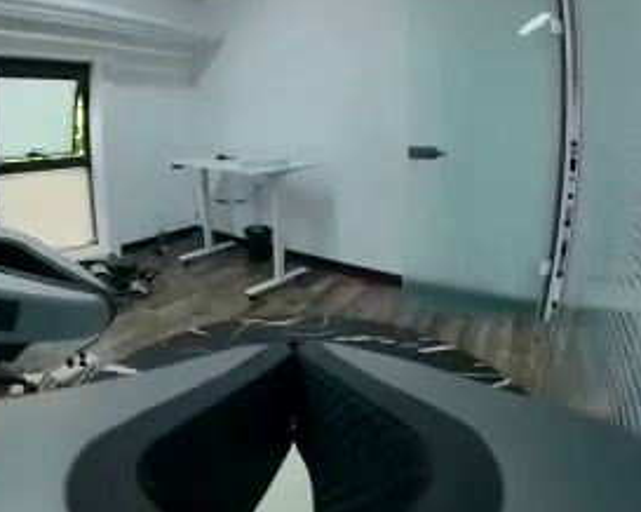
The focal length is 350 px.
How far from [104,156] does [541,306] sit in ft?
10.87

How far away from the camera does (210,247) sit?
9.931 ft

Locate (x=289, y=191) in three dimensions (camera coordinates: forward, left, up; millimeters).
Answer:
(2744, 239, 501)

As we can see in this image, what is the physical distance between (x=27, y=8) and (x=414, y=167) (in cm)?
260.4

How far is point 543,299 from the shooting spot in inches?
76.02

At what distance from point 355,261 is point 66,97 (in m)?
2.74

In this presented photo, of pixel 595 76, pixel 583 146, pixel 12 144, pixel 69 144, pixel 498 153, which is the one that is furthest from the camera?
pixel 69 144

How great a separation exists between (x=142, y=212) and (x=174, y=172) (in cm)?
50.2

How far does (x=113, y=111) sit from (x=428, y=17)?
2.52 m

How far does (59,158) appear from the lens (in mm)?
2465

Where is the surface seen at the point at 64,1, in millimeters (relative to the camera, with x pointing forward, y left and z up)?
(1500, 1591, 1482)

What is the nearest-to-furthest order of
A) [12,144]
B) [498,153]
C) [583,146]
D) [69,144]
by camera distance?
[583,146] < [498,153] < [12,144] < [69,144]

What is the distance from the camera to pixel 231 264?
2864mm

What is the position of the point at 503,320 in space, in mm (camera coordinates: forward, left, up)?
(2001, -1055, -404)

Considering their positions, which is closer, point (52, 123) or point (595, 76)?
point (595, 76)

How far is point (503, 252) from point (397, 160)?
2.759ft

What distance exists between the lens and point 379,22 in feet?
6.42

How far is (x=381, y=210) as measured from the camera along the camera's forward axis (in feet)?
7.72

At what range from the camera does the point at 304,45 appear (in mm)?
2299

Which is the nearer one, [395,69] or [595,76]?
[595,76]

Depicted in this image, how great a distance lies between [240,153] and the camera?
2.92 meters

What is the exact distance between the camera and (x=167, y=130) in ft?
9.82
